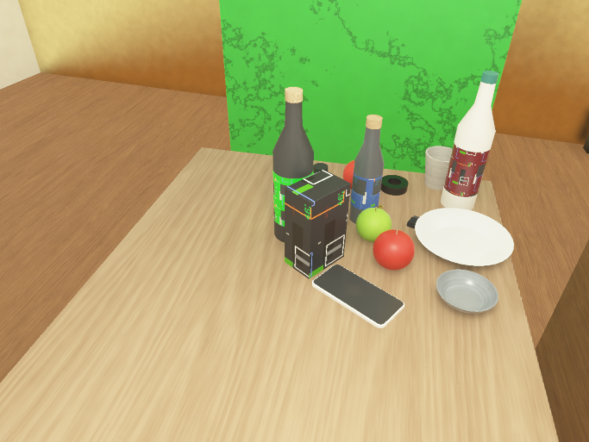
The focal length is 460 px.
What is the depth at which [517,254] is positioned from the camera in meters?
2.249

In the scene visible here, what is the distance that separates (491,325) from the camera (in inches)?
29.70

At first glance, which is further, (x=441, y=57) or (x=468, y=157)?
(x=441, y=57)

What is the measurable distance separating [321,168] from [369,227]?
15.3cm

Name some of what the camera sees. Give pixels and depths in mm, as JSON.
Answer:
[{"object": "plate", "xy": [464, 236], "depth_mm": 948}, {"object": "bottle", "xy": [471, 149], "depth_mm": 943}, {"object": "bowl", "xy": [466, 291], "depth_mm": 814}]

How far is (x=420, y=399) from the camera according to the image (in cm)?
64.1

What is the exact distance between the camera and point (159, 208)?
1.029 meters

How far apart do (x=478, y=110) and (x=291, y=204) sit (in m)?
0.439

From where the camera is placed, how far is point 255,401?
0.640 m

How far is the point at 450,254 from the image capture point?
899mm

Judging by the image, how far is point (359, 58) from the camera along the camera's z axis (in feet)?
4.250

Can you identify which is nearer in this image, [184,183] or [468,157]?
[468,157]

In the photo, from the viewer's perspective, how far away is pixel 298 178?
33.23 inches

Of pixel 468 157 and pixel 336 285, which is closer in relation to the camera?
pixel 336 285

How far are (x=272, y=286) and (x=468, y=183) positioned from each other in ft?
1.602

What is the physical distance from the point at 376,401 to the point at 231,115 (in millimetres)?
1075

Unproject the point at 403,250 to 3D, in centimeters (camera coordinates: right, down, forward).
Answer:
(19.5, 5.3, 82.2)

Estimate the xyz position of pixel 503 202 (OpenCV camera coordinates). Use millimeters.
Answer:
(1215, -111, 2643)
